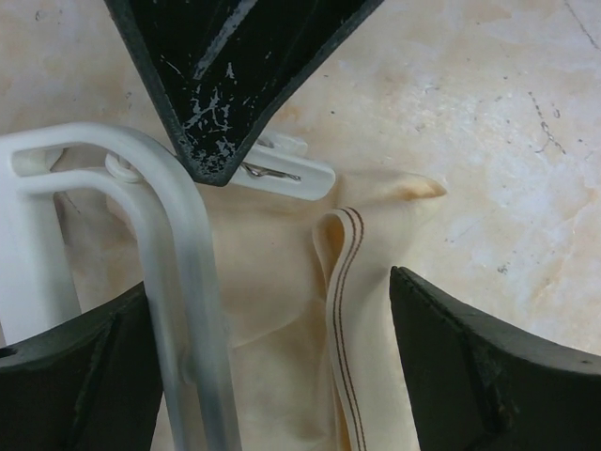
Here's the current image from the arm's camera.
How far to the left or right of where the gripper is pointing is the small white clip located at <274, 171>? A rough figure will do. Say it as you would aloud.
left: four millimetres
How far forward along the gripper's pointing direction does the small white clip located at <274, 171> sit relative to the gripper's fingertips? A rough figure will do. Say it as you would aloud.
twenty-three millimetres
